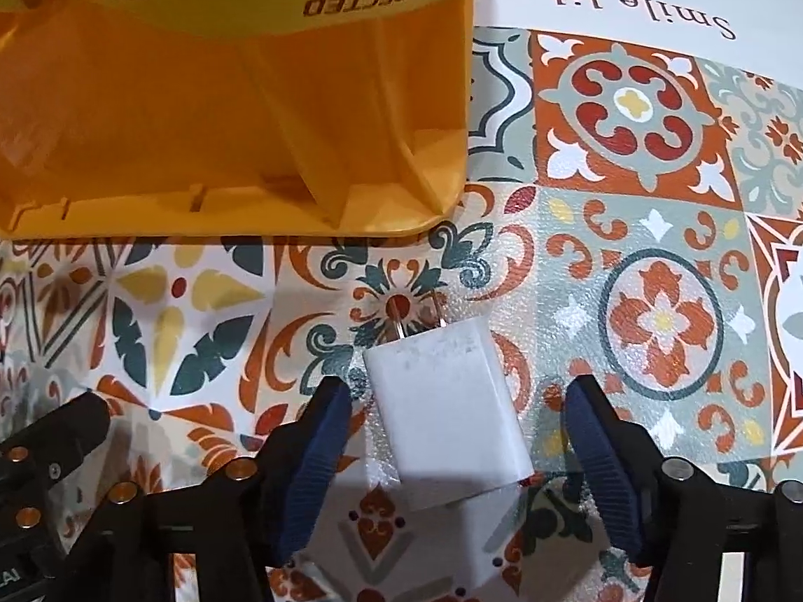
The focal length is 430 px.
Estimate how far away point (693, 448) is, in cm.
12.2
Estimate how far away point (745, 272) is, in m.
0.144
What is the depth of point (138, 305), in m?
0.145
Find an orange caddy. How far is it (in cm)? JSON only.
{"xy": [204, 94], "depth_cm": 9.2}
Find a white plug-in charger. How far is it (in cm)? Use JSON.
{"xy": [442, 395], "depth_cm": 11.0}
